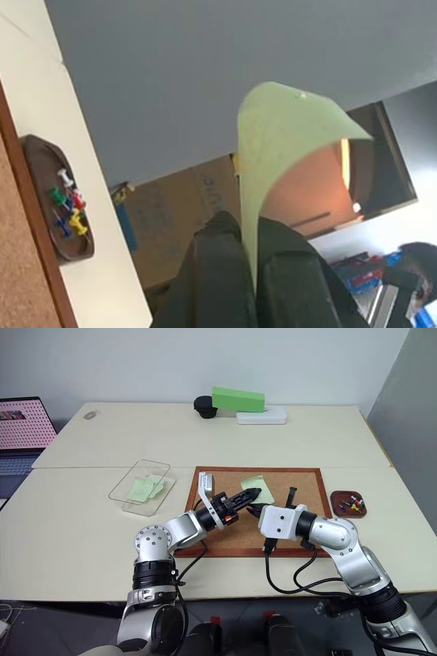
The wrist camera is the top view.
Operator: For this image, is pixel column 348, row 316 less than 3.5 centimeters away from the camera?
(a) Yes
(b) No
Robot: b
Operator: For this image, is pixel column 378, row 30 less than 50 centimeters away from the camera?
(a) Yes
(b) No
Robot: b
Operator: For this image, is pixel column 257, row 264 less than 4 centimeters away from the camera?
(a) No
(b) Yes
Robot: a
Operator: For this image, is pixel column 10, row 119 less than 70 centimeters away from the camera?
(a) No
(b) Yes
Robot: b
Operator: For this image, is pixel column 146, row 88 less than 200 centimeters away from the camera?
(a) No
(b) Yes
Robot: b
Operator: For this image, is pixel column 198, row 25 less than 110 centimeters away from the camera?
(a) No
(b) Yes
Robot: b
